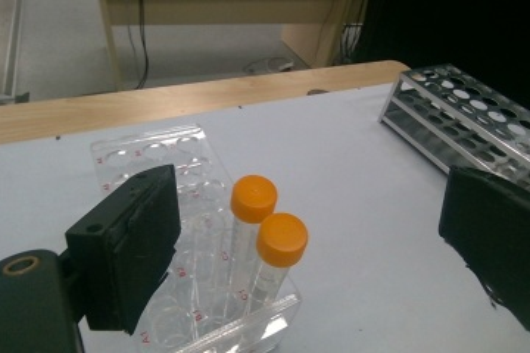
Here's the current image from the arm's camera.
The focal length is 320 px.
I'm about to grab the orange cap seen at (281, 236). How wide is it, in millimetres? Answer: Best guess: 20 millimetres.
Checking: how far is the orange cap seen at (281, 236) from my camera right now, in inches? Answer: The orange cap seen at (281, 236) sits about 5.1 inches away.
